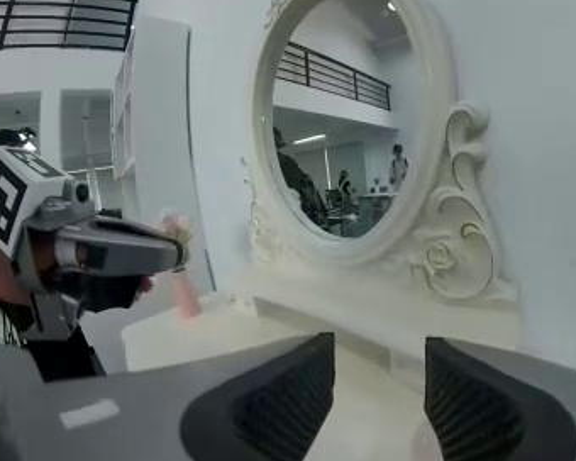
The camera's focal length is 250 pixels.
**Could you estimate how far the surface at x=337, y=214 is from the camera? Roughly is fine.**
That's 22 inches.

**Tell me: the surface at x=439, y=44 or the container at x=422, y=455, which is nearer the camera?**
That would be the container at x=422, y=455.

**Who's farther from the camera here, the surface at x=490, y=78 or the surface at x=564, y=88?**
The surface at x=490, y=78, I'd say.

**The surface at x=432, y=124 vs the surface at x=290, y=44: is the first one farther from the camera?**
Nope

